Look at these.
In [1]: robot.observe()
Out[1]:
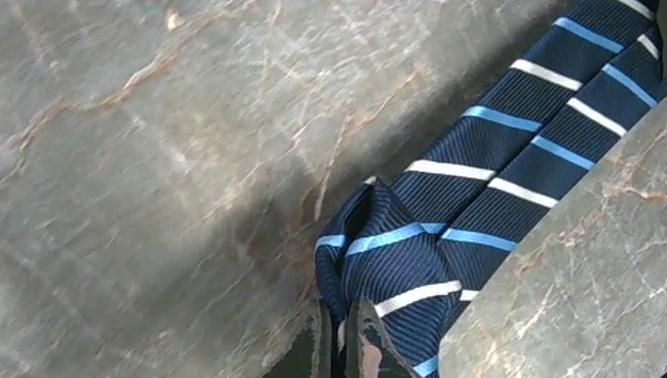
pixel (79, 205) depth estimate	0.15 meters
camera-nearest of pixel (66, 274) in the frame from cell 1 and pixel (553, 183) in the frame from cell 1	pixel (66, 274) in the frame from cell 1
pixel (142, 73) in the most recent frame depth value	0.16 meters
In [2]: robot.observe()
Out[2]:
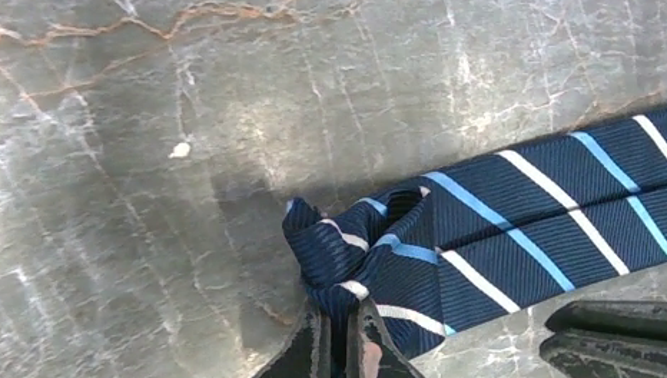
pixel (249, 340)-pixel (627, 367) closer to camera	pixel (627, 367)
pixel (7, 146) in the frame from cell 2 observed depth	0.13 meters
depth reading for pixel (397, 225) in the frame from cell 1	0.16 meters
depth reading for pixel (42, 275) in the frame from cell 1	0.15 meters
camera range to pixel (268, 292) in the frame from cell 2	0.16 meters
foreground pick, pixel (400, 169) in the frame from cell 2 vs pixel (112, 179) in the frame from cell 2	pixel (112, 179) in the frame from cell 2
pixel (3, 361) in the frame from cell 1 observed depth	0.15 meters
